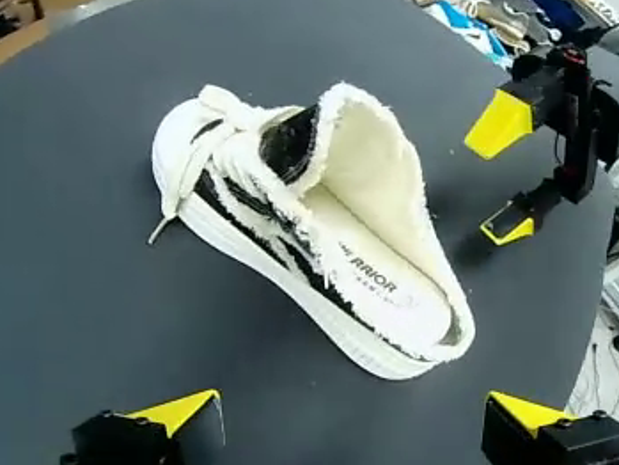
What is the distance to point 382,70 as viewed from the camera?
1.386 feet

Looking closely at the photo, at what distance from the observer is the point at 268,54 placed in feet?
1.262

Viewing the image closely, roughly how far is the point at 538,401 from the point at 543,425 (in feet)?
0.806

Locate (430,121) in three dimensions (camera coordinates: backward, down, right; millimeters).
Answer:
(-393, -127, 132)

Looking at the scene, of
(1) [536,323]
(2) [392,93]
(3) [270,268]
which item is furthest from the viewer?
(2) [392,93]

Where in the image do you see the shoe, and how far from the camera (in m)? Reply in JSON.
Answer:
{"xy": [318, 249], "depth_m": 0.172}

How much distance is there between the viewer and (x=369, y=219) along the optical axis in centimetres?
25.6

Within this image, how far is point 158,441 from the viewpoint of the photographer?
0.071 metres

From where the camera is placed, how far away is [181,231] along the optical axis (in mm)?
257

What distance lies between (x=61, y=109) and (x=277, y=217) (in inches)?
10.49

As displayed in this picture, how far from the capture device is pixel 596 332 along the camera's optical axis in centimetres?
131.4

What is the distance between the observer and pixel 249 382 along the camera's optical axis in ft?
0.710

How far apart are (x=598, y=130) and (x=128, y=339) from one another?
0.349 m

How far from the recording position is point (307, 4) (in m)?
0.476

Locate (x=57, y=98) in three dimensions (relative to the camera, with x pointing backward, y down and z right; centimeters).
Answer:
(-29.2, -13.6, -25.1)

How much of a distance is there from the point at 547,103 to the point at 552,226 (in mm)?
226

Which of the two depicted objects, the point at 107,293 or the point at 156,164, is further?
the point at 156,164

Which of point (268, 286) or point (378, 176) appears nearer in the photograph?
point (378, 176)
